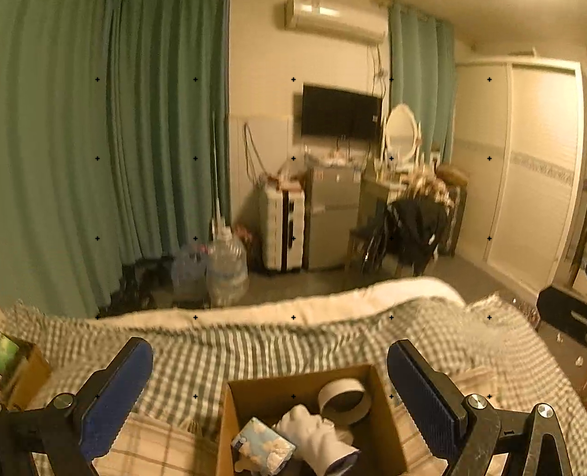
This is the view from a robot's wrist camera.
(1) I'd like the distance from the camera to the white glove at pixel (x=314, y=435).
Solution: I'd estimate 30.5 centimetres.
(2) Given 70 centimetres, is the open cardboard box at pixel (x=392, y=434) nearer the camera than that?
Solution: yes
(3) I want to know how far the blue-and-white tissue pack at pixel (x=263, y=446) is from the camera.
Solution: I'd estimate 29.4 centimetres.
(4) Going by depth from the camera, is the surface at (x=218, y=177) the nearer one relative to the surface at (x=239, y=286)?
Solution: no
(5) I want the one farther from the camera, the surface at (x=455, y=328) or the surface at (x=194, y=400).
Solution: Farther: the surface at (x=455, y=328)
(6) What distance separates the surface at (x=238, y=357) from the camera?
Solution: 49.6 centimetres or so.
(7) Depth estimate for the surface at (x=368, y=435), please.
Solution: The surface at (x=368, y=435) sits about 35.2 centimetres away.
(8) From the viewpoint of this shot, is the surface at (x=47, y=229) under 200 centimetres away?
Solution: yes
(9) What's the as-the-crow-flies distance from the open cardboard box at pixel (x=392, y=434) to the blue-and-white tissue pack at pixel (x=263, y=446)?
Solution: 16.5 centimetres
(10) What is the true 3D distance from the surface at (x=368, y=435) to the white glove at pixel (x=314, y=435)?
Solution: 11.1 centimetres or so.
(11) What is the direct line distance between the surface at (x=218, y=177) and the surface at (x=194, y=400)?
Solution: I'd say 201.2 centimetres.
